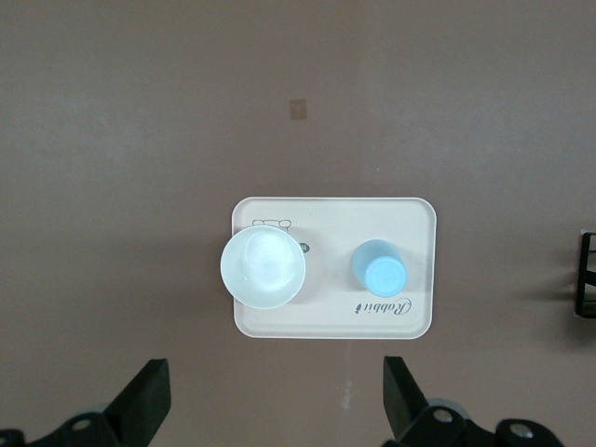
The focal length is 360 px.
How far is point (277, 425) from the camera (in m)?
0.591
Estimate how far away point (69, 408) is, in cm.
59.9
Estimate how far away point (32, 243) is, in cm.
56.8
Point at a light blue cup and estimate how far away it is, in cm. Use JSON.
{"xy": [377, 265], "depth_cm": 46.9}
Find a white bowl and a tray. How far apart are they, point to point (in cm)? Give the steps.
White bowl: at (264, 264), depth ~ 54.5 cm
Tray: at (331, 306), depth ~ 56.5 cm
Gap across the image ~ 12.4 cm
Depth gap = 56.5 - 54.5 = 2.0 cm
Total distance = sqrt(gap across the image**2 + depth gap**2) = sqrt(12.4**2 + 2.0**2) = 12.6 cm
